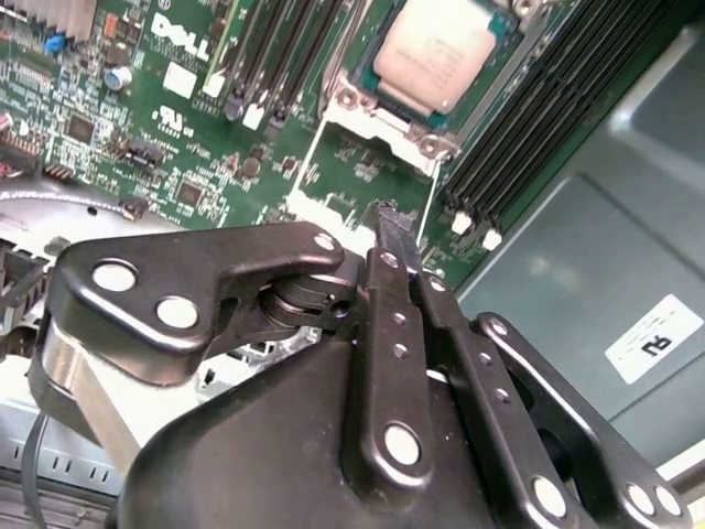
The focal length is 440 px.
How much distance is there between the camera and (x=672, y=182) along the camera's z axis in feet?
0.541

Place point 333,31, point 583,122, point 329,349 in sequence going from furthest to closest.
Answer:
point 583,122 → point 333,31 → point 329,349

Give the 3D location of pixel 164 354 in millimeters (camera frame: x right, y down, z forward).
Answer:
(-28, 14, 65)

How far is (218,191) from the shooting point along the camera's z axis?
0.762 feet

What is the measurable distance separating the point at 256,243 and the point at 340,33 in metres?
0.133

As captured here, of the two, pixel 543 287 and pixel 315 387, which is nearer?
pixel 315 387

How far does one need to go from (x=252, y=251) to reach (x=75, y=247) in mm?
34

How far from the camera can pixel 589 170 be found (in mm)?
208

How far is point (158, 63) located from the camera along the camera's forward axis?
0.647 ft

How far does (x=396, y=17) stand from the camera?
181 millimetres

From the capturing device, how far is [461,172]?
0.729 feet

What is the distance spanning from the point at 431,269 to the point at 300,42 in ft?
0.463

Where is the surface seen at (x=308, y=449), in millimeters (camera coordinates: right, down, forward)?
(-6, 27, 63)

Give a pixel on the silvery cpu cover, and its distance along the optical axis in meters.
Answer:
[369, 108], 0.205 meters

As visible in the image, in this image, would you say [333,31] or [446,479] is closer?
[446,479]

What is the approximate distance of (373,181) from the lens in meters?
0.230

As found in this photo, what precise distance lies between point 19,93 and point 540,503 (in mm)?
259

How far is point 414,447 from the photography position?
6.4 centimetres
